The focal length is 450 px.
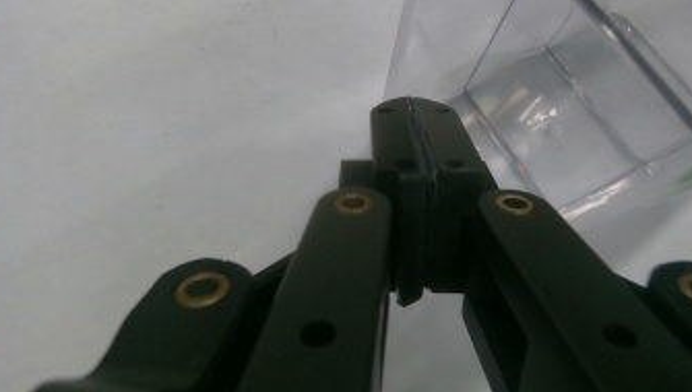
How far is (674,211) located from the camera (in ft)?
0.497

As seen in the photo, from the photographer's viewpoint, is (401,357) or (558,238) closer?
(558,238)

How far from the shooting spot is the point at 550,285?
6.1 cm

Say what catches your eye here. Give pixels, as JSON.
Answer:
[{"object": "clear box", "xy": [600, 87]}]

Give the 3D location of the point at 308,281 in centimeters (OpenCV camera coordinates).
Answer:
(-0.5, 1.2, 6.4)

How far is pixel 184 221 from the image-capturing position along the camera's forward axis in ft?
0.465

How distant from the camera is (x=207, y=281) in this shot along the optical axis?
0.068m

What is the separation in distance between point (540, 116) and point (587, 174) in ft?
0.089

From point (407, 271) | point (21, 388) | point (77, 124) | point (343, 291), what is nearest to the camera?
point (343, 291)

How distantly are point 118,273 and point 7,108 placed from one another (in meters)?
0.068

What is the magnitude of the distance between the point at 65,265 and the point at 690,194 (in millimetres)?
209

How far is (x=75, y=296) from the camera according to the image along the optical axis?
134 millimetres

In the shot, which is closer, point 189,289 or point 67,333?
point 189,289

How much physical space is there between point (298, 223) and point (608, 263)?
103 mm

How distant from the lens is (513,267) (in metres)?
0.067

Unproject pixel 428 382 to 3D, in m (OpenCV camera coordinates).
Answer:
(0.024, 0.054, 0.131)

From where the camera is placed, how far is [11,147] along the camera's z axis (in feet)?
0.480

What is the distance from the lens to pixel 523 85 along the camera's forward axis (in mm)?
166
